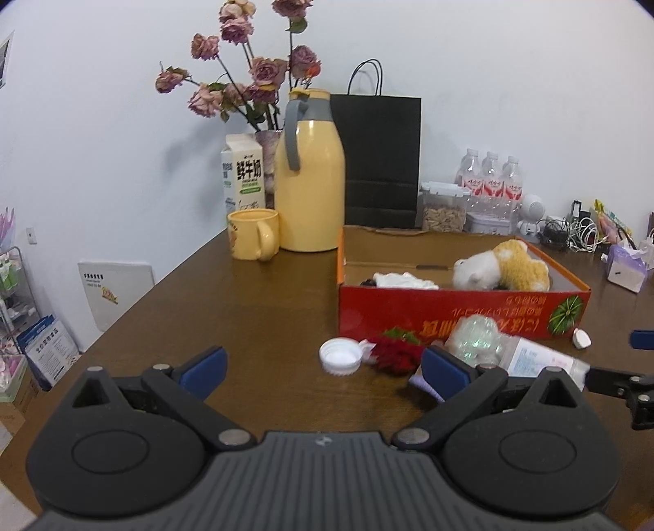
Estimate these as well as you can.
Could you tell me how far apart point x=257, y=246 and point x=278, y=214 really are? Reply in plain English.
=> That's roughly 0.085 meters.
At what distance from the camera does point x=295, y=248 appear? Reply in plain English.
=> I'd say 0.574 meters.
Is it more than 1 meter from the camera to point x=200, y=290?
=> No
